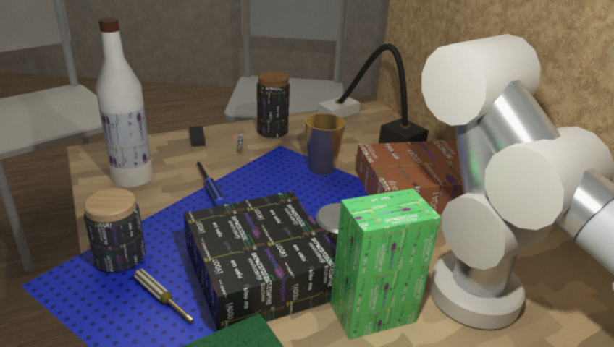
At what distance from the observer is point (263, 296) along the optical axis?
63.0cm

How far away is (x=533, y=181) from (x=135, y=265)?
55.6 cm

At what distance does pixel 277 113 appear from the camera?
1088 millimetres

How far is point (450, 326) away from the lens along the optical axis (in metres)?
0.669

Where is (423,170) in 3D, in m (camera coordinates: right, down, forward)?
(0.217, -0.006, 0.908)

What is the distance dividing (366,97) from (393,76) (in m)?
1.909

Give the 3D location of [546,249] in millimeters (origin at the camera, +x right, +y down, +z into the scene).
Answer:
(403, 129, 824)

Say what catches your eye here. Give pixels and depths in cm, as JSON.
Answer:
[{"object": "screwdriver", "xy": [158, 290], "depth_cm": 67.5}, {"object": "block", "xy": [197, 136], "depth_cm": 108.1}]

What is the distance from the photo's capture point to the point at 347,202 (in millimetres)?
596

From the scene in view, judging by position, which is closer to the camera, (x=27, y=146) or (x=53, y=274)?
(x=53, y=274)

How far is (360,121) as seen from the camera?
4.039ft

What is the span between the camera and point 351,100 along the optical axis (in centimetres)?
126.1

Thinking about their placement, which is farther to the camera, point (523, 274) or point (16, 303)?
point (16, 303)

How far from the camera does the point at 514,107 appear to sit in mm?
561

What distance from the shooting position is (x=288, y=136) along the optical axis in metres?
1.135

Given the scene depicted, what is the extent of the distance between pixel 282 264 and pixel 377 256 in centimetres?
14.0

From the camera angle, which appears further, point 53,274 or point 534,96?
point 534,96

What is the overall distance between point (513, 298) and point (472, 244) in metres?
0.119
